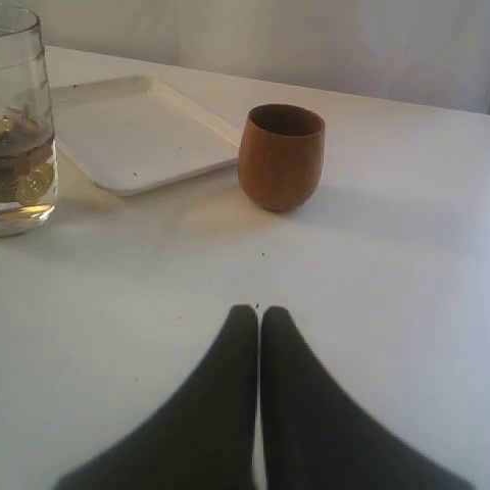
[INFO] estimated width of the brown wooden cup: 0.071 meters
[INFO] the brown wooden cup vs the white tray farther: The white tray
